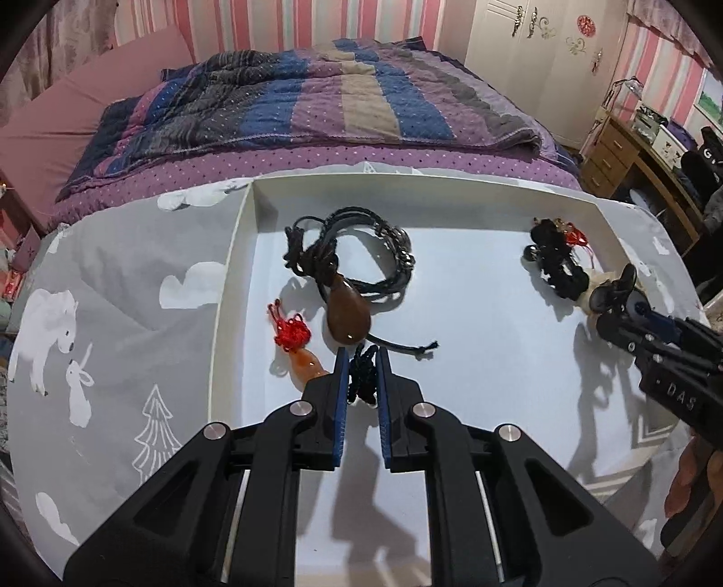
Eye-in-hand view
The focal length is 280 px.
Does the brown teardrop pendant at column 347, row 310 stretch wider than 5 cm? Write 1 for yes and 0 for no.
0
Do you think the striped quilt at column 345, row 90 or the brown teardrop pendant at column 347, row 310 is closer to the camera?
The brown teardrop pendant is nearer.
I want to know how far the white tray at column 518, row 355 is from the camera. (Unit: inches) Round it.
It's 6 in away.
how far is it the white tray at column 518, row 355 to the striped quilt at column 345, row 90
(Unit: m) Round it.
It's about 1.09 m.
